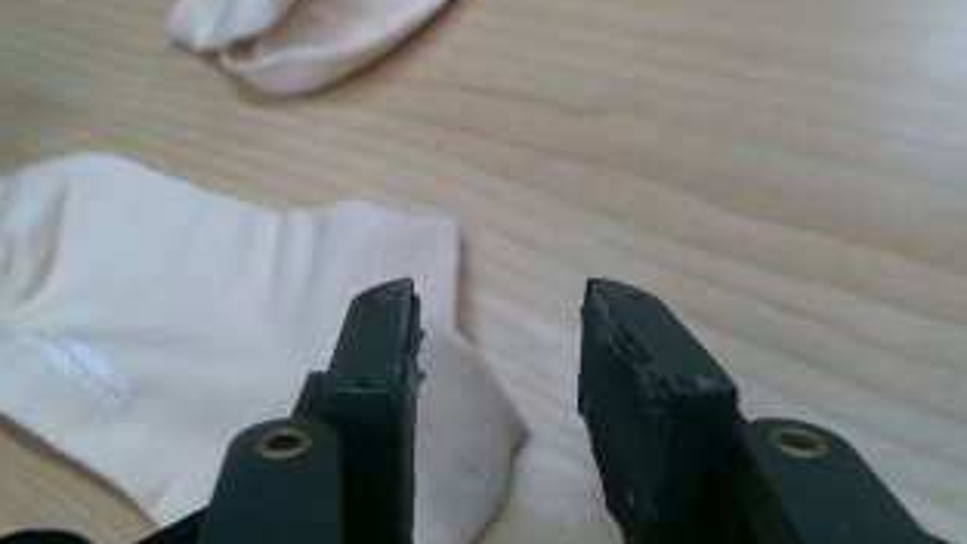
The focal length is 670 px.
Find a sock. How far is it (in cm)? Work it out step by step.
Location: (165, 313)
Opposite edges: (130, 496), (318, 209)
Apparent size = sqrt((318 - 130)^2 + (496 - 209)^2) = 343 px
Actual size ≈ 8.1 cm
Distance = focal length * actual size / apparent size = 670 * 8.1 / 343 = 15.8 cm
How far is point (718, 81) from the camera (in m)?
0.167
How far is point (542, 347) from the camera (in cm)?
14.3
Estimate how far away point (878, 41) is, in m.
0.161
